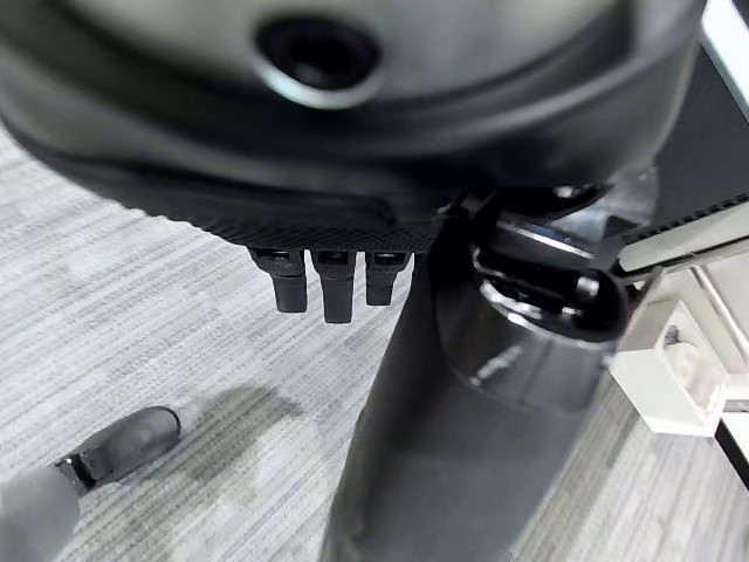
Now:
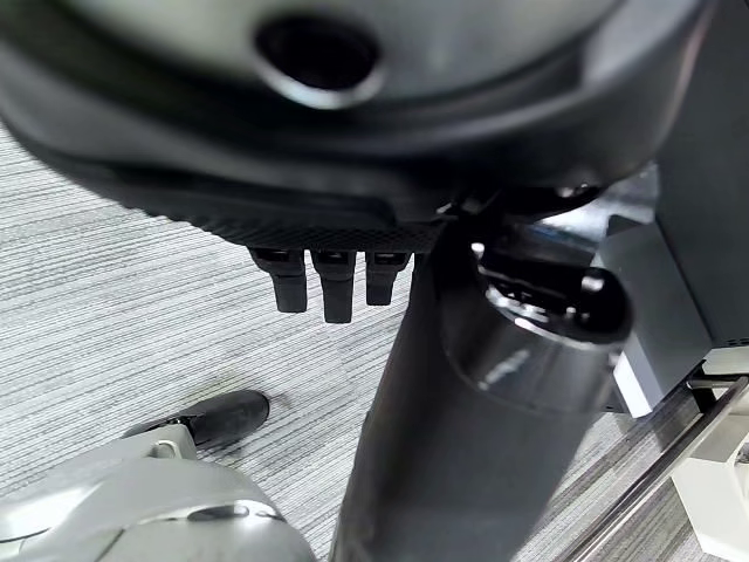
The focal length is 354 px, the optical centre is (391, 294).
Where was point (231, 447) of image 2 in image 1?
[146, 471]
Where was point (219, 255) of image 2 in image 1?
[73, 272]
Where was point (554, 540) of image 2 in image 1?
hidden
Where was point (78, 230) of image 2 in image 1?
out of view
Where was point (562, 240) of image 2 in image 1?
moved
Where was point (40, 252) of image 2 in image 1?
out of view
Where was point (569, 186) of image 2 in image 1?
on the gripper
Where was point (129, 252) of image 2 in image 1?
out of view
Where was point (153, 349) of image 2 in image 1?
[24, 393]
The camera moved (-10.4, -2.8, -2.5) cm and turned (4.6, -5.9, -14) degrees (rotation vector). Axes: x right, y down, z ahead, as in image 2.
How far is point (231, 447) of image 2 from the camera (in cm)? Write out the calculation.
Same point in image 1: (146, 471)
Lens distortion: small
Without the rotation = (146, 471) rotated by (-4.6, 5.9, 14) degrees = (152, 435)
Shift in x = 152 - 231 = -79 px
Pixels from centre = 152 - 391 = -239 px
Depth = (focal length * move right - pixels from centre * move ahead) / shift = (354 * (-10.4) - (-239) * (-2.5)) / (-79) = (-3681.6 - 597.5) / (-79) = -4279.1 / (-79) = 54.2 cm
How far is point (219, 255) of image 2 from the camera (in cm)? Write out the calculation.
Same point in image 1: (73, 272)
Lens distortion: small
Without the rotation = (73, 272) rotated by (-4.6, 5.9, 14) degrees = (146, 235)
Shift in x = 146 - 219 = -73 px
Pixels from centre = 146 - 391 = -245 px
Depth = (focal length * move right - pixels from centre * move ahead) / shift = (354 * (-10.4) - (-245) * (-2.5)) / (-73) = (-3681.6 - 612.5) / (-73) = -4294.1 / (-73) = 58.8 cm
